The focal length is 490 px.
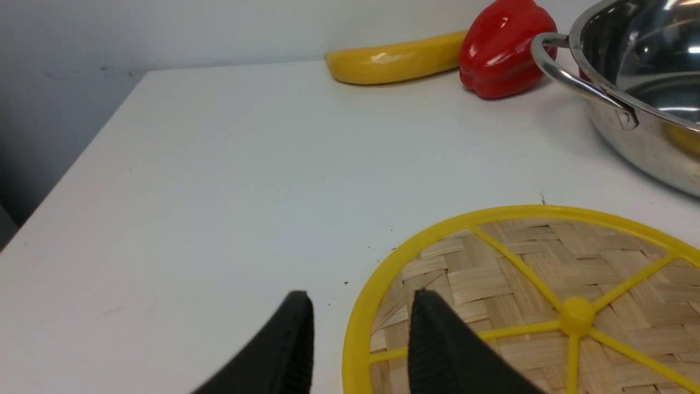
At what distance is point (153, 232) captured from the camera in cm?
34.9

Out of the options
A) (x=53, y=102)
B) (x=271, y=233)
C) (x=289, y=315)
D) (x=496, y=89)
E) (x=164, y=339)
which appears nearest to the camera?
(x=289, y=315)

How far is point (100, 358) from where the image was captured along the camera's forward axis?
272 mm

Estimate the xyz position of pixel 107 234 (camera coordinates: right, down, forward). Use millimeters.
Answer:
(-174, 22, 351)

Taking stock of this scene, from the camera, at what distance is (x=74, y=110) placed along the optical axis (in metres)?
0.61

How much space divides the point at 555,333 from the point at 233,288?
0.18 m

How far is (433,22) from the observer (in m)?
0.52

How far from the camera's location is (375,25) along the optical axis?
1.707ft

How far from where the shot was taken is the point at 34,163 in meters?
0.67

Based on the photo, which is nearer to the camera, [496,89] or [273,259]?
[273,259]

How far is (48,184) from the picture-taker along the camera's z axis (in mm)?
696

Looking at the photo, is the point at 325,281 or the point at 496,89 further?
the point at 496,89

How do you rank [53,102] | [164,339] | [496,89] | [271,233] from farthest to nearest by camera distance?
1. [53,102]
2. [496,89]
3. [271,233]
4. [164,339]

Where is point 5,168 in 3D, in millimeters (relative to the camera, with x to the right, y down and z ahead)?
(-476, -48, 679)

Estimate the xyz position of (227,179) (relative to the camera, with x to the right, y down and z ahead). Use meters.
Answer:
(-0.100, -0.019, 0.393)

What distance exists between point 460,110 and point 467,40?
0.06m

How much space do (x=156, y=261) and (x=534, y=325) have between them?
0.23 metres

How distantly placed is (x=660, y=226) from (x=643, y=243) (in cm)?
4.3

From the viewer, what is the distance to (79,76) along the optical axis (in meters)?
0.58

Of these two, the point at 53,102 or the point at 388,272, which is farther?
the point at 53,102

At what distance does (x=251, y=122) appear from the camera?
0.46m

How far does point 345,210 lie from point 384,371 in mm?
139

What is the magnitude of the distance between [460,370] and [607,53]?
1.330ft
